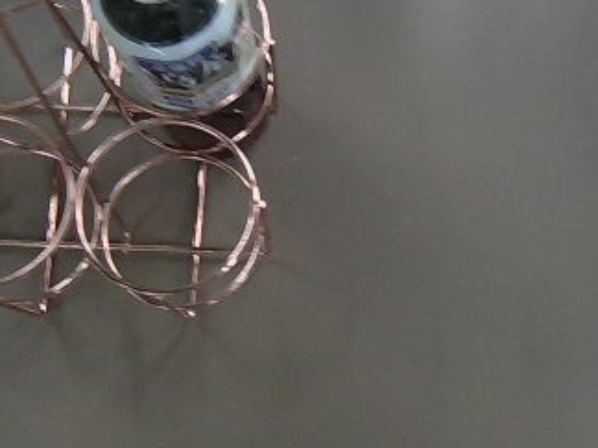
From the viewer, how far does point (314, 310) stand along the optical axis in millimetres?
507

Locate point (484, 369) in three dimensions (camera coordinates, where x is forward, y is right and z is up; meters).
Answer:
(0.500, 0.109, -0.086)

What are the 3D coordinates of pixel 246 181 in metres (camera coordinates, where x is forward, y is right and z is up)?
(0.520, -0.032, 0.026)

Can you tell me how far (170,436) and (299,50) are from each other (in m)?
0.248

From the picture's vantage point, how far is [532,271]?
0.513 m

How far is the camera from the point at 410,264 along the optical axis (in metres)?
0.513

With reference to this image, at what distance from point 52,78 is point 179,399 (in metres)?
0.213

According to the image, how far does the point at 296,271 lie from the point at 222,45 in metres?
0.178

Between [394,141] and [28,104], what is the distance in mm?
224

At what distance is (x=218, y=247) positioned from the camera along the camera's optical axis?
0.514 metres

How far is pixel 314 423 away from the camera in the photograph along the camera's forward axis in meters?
0.492

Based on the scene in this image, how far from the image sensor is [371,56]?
1.780 feet

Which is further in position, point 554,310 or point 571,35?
point 571,35

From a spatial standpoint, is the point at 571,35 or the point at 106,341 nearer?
the point at 106,341

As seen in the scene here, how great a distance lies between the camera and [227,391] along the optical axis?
0.496 metres

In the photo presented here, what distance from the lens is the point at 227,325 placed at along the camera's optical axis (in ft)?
1.655

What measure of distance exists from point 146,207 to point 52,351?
0.100 metres

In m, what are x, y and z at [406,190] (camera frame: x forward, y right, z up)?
(0.523, 0.066, 0.020)

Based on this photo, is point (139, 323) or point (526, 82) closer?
point (139, 323)

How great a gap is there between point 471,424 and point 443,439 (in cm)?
1.8

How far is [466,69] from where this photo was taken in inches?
21.31
